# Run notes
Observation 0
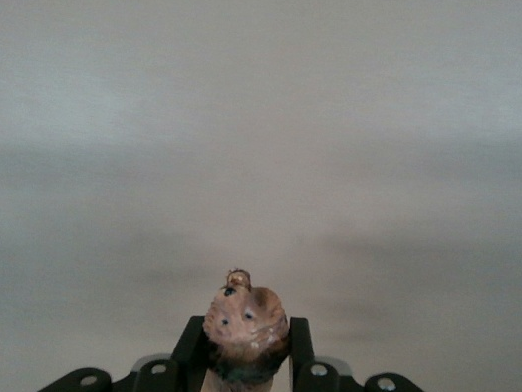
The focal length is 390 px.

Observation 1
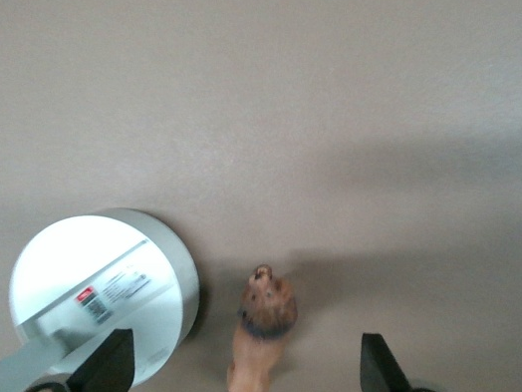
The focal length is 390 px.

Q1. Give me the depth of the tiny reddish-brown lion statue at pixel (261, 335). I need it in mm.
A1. 200

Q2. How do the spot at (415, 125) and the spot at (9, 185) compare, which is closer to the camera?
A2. spot at (415, 125)

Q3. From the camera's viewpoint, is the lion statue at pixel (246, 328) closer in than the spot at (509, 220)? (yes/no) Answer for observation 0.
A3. yes

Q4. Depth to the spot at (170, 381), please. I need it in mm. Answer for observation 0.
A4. 110

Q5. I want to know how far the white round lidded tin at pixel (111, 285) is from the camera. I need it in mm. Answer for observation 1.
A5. 257

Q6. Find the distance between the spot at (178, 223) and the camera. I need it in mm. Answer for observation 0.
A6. 305

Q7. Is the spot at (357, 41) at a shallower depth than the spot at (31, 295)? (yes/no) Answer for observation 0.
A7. yes

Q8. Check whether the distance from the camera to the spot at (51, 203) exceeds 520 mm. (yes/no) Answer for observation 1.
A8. no

